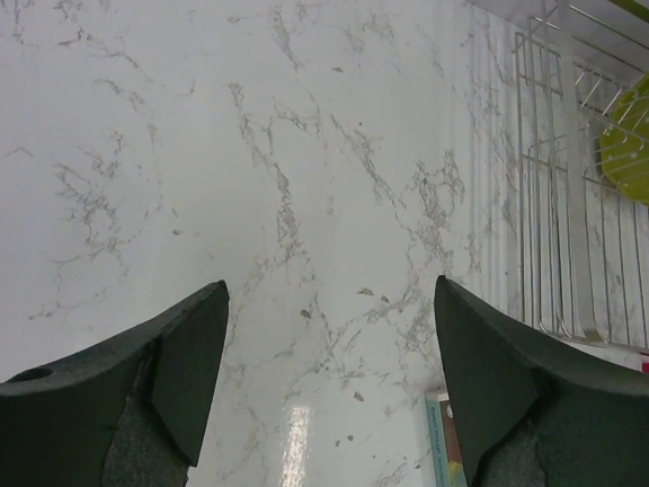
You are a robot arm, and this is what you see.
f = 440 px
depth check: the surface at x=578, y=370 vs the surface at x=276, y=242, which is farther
the surface at x=276, y=242
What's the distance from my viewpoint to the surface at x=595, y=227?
54.8cm
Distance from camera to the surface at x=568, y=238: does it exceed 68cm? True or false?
false
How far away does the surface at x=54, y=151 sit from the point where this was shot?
33.5cm
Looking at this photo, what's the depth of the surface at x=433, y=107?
48.8cm
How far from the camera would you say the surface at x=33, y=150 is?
32.9cm
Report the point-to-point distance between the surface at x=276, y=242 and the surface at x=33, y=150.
19.7cm
